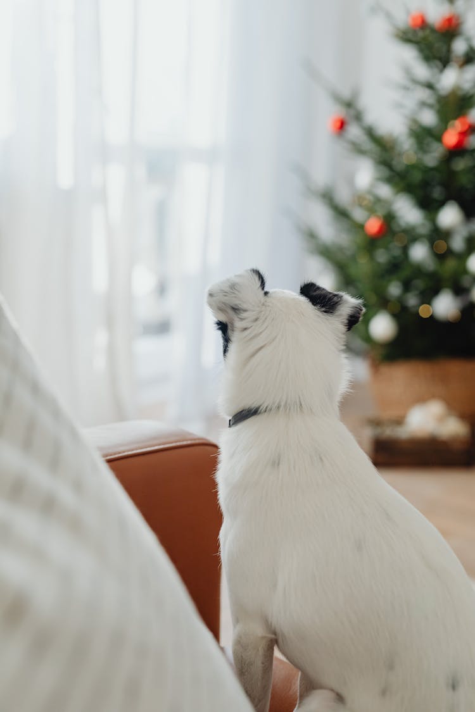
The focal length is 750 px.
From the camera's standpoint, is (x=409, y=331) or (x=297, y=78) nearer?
(x=409, y=331)

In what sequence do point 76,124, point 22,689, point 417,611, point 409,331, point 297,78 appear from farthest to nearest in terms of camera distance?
point 297,78, point 409,331, point 76,124, point 417,611, point 22,689

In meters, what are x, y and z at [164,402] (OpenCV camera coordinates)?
(-0.37, 0.23, 3.76)

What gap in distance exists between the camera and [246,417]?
103 cm

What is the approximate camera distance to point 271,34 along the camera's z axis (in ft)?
11.8

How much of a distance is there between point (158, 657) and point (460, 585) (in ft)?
1.59

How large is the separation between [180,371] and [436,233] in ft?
4.19

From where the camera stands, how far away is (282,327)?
1018mm

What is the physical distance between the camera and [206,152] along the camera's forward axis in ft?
11.1

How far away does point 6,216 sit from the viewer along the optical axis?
261 cm

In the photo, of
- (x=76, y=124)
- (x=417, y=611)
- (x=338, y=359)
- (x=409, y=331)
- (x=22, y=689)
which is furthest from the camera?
(x=409, y=331)

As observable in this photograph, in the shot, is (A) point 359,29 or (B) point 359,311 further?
(A) point 359,29

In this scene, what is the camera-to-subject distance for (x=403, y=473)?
2.96 meters

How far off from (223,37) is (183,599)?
10.6ft

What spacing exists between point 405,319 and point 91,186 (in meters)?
1.38

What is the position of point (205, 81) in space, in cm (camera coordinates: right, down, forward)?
(-14, -121, 333)

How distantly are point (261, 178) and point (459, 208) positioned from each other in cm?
104

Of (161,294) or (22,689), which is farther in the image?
(161,294)

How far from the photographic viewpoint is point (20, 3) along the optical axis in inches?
96.9

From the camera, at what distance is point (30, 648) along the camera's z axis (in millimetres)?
417

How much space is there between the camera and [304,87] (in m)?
3.91

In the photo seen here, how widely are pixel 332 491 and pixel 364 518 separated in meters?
0.05

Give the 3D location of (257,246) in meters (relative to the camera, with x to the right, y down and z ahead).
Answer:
(0.10, -0.55, 3.76)
